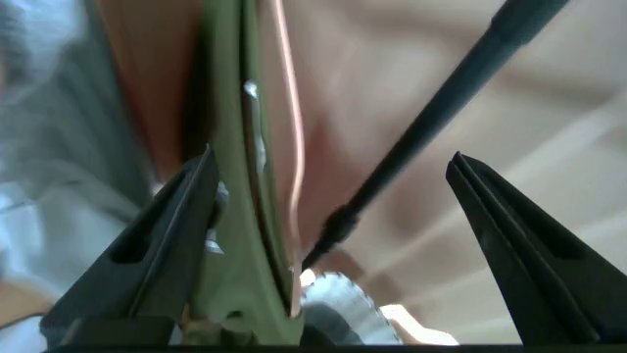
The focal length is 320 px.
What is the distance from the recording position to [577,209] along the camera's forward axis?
49.9 centimetres

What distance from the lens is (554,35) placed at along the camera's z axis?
11.43 inches

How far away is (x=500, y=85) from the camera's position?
0.35m

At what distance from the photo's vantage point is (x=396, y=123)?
1.449 ft

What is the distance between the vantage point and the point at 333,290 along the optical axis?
0.71 m

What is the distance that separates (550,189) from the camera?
0.48m
